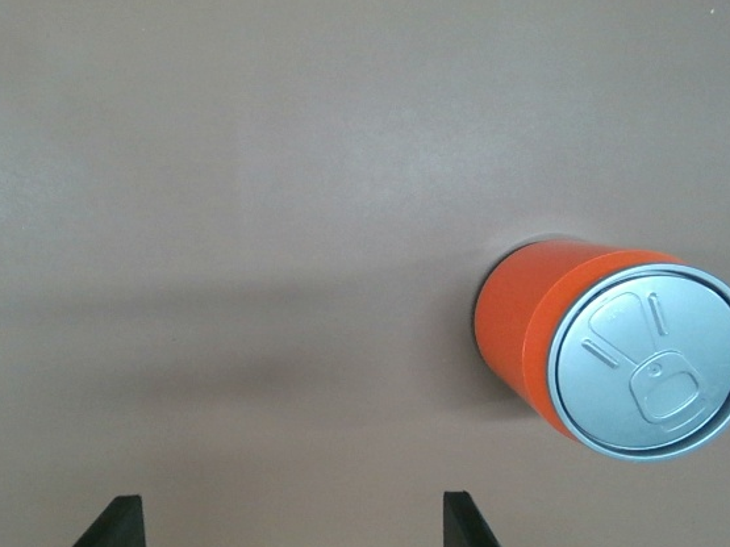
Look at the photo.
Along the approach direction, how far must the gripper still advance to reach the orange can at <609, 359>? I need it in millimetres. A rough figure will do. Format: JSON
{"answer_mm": 239}
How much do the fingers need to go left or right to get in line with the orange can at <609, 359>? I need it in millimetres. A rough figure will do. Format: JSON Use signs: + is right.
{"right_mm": 238}
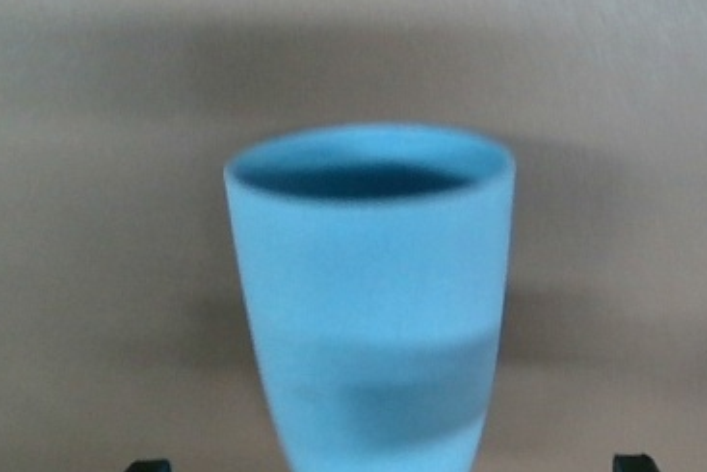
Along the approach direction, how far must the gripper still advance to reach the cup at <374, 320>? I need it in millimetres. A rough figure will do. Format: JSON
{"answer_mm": 27}
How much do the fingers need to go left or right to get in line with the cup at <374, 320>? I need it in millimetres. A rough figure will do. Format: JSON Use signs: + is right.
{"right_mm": -6}
